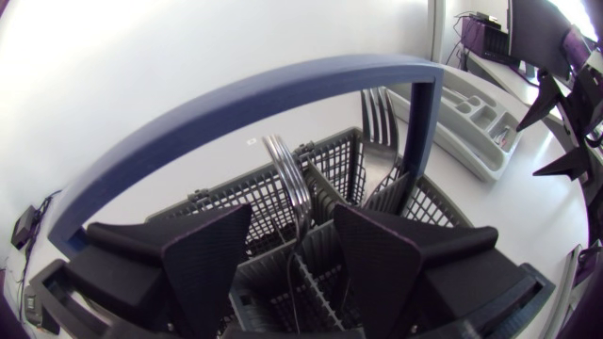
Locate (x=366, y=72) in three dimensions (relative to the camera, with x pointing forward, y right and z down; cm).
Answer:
(6.9, 2.6, -2.9)

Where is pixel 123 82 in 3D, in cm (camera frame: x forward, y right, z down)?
(42.3, -45.9, -19.4)

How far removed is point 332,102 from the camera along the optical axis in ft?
1.566

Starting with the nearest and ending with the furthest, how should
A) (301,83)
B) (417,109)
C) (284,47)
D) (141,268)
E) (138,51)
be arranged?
(141,268) → (301,83) → (417,109) → (138,51) → (284,47)

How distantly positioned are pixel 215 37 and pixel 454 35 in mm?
1417

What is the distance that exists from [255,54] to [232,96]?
60.9 centimetres

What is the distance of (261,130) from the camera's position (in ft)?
1.412

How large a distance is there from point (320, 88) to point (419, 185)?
144 mm

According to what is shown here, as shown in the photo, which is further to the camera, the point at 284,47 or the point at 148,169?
the point at 284,47

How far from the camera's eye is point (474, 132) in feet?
0.943

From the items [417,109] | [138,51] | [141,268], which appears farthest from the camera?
[138,51]

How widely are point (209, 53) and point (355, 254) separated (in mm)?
603

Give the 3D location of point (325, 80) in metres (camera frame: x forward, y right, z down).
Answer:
(0.063, 0.010, -0.023)

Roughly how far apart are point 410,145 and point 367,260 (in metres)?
0.108

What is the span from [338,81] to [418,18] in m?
1.207

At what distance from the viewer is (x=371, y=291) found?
60 mm

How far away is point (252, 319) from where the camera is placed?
10.9 centimetres

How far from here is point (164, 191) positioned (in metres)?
0.337

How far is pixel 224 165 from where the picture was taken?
0.367 meters

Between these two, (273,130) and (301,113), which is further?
(301,113)

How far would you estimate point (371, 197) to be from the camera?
148mm

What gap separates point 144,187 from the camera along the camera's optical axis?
0.352 meters

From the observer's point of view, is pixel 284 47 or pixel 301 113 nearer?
pixel 301 113
